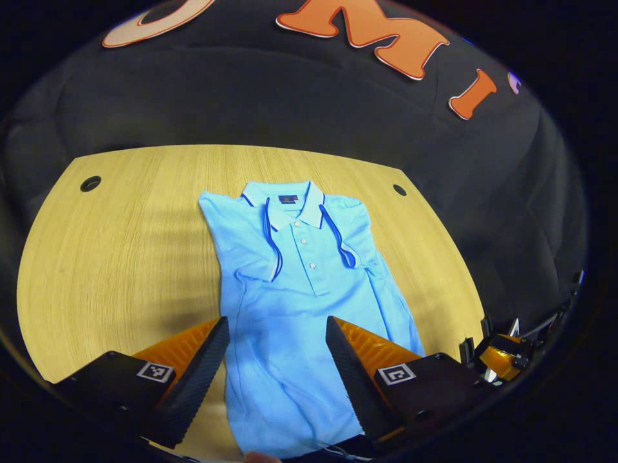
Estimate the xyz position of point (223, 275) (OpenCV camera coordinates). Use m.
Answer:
(-0.117, 0.070, 0.260)

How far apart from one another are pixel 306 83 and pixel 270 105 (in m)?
0.103

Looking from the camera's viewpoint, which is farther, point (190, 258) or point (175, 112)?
point (175, 112)

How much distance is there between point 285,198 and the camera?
41.0cm

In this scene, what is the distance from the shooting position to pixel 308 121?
0.457 meters

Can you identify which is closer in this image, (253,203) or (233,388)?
(233,388)

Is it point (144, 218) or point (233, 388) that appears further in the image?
point (144, 218)

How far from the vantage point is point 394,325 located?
0.983 ft

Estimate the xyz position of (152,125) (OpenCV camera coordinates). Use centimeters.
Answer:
(-35.2, -29.4, 31.5)

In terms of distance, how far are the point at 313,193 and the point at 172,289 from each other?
34.1 cm

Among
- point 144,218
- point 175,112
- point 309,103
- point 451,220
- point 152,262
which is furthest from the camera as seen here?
point 451,220

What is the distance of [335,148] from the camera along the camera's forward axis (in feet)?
1.904

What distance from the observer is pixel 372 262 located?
371 millimetres

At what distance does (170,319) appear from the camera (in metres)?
0.196

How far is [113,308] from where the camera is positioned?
162 millimetres

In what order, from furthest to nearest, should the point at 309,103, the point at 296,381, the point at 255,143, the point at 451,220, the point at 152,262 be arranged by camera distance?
the point at 451,220, the point at 255,143, the point at 309,103, the point at 152,262, the point at 296,381

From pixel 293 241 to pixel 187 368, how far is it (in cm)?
29.2

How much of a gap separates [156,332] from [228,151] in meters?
0.475

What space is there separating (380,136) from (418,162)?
0.268m

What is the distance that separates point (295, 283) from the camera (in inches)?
11.70

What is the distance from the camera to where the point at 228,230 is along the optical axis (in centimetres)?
30.4

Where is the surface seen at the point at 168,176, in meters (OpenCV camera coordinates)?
(-0.289, -0.136, 0.344)

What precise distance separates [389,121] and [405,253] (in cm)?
41.6
